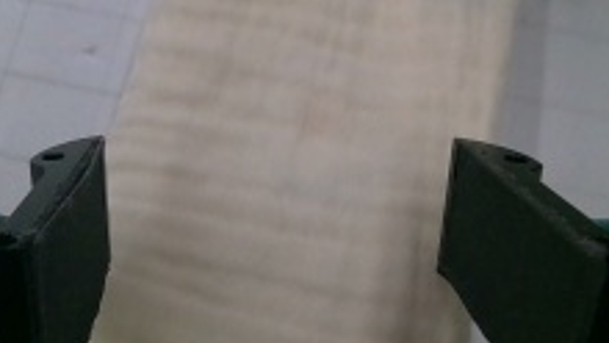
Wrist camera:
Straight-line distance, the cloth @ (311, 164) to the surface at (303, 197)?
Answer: 0.007 meters.
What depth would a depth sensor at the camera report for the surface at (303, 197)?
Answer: 0.109 meters.
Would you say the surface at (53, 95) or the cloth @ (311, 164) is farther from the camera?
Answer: The surface at (53, 95).
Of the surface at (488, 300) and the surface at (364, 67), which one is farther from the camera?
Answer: The surface at (364, 67).
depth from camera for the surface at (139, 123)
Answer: 0.107 meters.
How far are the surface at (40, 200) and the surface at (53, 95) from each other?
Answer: 0.070 meters.
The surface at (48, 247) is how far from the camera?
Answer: 0.068 meters.
